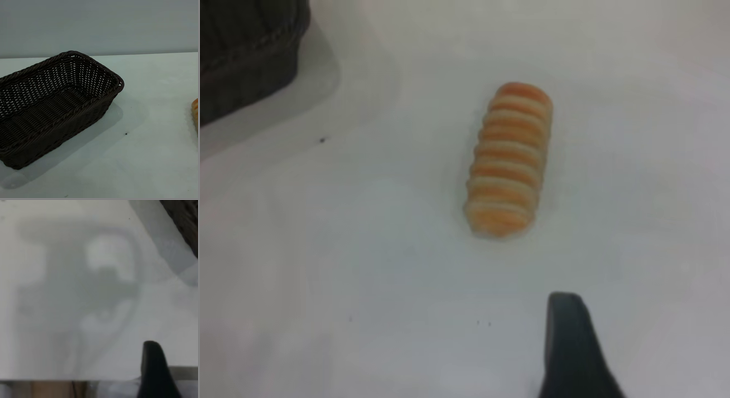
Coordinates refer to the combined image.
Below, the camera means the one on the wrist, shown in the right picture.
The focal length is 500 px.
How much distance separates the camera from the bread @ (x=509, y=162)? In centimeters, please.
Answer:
around 42.4 centimeters
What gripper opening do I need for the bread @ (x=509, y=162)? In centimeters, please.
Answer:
around 6.2 centimeters
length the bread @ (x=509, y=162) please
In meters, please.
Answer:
around 0.142 meters
